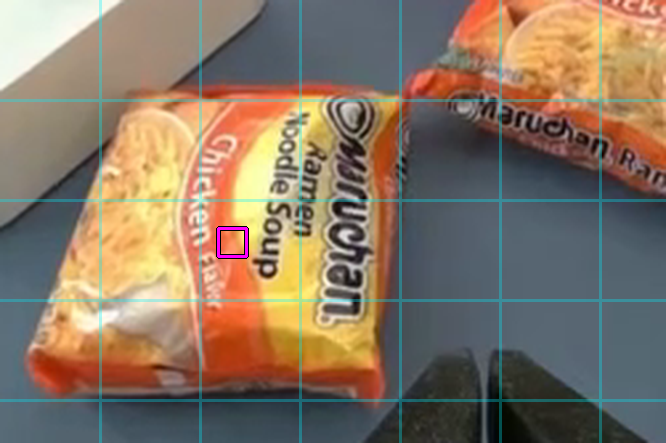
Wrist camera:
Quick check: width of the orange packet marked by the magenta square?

0.106 m.

